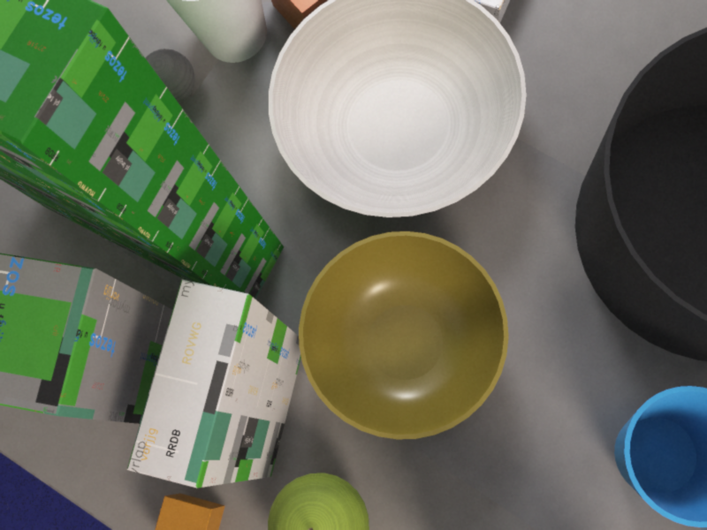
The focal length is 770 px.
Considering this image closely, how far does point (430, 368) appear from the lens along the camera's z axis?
1.797 ft

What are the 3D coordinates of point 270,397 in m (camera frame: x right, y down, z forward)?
(-0.053, 0.084, 0.492)

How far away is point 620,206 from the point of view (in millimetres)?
561

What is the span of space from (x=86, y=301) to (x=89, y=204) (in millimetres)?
45

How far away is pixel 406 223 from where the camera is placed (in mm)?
579

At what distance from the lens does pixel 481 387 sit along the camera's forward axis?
20.14 inches

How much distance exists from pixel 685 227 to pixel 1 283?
1.468 feet

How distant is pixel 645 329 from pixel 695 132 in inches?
6.26

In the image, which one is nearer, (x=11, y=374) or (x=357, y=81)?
(x=11, y=374)

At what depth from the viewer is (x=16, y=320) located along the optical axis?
0.362m

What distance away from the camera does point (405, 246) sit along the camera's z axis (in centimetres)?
53.7

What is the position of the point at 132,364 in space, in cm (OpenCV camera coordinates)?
(-12.1, 5.5, 42.3)

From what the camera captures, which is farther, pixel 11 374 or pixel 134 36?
pixel 134 36

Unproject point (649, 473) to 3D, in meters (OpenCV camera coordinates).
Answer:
(0.199, 0.139, 0.517)

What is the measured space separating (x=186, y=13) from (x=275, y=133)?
4.15 inches

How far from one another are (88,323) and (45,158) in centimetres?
11.3

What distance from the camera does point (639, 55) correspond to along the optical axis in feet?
1.941

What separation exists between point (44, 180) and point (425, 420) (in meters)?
0.288

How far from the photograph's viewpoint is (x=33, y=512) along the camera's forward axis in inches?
58.02

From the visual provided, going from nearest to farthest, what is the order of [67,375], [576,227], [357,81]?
[67,375] < [576,227] < [357,81]

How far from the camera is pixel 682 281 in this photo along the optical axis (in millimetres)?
544

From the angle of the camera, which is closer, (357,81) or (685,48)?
(685,48)

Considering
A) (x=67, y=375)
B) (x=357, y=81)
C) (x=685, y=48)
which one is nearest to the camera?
(x=67, y=375)
